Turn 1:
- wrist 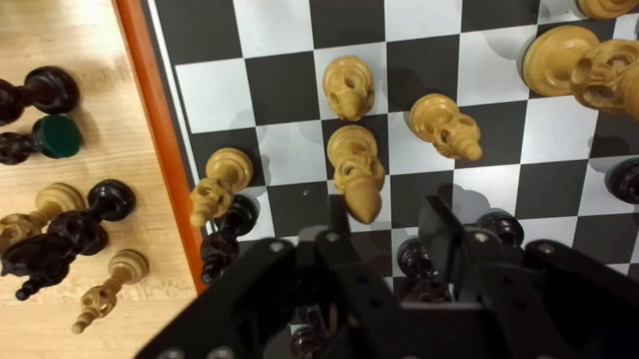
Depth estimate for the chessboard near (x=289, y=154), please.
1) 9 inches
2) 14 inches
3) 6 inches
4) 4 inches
1) 9 inches
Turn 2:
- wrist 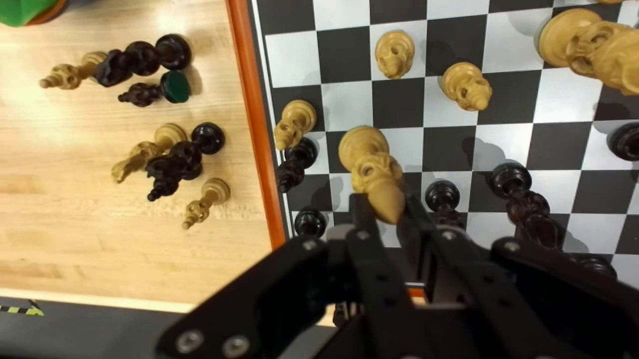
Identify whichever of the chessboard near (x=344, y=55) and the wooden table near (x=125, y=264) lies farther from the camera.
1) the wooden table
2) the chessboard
1) the wooden table
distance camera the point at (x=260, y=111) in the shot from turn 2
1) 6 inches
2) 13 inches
2) 13 inches
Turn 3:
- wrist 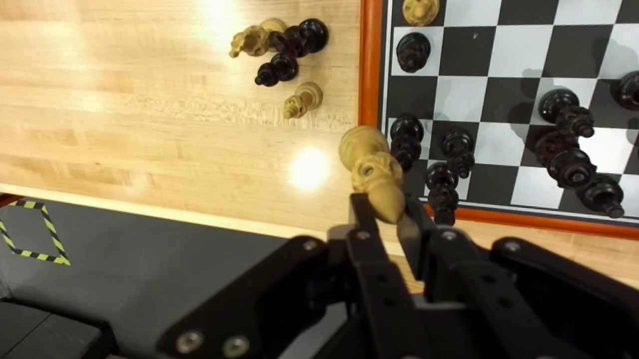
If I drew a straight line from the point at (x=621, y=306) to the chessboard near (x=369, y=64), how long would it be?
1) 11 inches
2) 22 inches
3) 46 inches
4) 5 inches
1) 11 inches
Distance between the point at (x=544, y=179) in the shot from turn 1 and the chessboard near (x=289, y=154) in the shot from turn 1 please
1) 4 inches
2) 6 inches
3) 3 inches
2) 6 inches
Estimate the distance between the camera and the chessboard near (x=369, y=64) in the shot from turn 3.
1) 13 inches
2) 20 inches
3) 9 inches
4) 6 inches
1) 13 inches
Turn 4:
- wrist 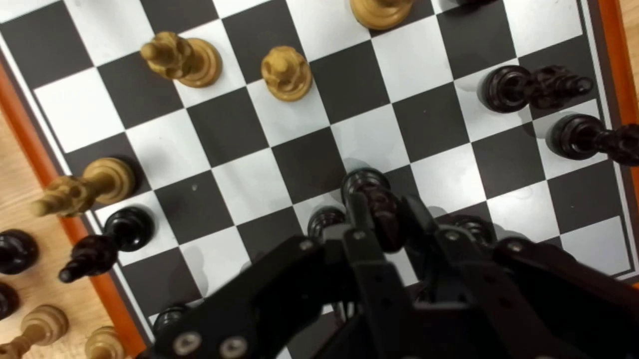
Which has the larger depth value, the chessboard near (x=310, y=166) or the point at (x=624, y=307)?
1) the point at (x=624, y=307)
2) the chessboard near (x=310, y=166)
2) the chessboard near (x=310, y=166)
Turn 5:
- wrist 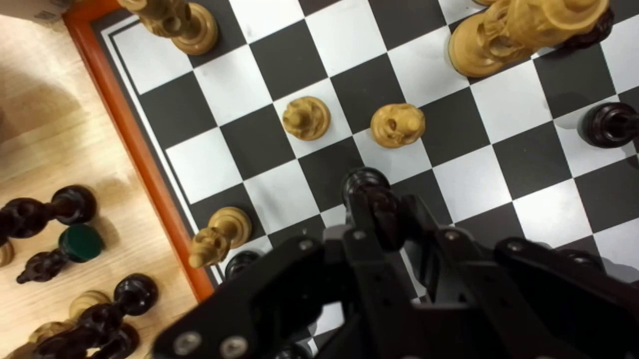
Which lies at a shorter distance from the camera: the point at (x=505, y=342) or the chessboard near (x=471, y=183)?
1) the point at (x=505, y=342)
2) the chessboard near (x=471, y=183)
1) the point at (x=505, y=342)
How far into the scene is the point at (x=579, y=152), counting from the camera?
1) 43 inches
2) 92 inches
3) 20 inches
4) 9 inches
4) 9 inches
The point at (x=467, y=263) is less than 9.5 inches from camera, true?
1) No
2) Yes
2) Yes
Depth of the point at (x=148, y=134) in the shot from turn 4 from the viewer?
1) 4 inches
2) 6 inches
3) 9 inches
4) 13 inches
3) 9 inches
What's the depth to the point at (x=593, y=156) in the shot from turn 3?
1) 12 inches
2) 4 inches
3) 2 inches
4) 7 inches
1) 12 inches
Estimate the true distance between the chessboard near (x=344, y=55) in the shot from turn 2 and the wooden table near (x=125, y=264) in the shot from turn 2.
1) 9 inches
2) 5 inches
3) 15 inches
3) 15 inches
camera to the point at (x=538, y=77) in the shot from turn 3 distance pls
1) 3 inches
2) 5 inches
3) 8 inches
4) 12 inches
4) 12 inches
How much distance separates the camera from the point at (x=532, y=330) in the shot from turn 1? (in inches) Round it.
3 inches
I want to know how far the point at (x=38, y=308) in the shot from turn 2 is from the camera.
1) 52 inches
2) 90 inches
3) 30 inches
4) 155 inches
2) 90 inches
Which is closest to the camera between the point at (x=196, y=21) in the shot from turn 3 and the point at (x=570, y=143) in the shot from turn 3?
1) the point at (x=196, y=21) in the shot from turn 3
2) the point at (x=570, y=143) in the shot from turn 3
2) the point at (x=570, y=143) in the shot from turn 3
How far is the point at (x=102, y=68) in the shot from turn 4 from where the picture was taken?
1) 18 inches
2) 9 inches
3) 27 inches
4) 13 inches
2) 9 inches
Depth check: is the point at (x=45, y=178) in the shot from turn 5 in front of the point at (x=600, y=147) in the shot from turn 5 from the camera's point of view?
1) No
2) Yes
1) No
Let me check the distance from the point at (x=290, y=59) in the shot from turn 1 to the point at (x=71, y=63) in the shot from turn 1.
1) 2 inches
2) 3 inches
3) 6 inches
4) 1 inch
3) 6 inches
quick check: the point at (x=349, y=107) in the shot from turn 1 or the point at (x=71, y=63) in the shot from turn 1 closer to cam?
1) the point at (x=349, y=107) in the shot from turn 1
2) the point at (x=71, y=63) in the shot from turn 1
1) the point at (x=349, y=107) in the shot from turn 1
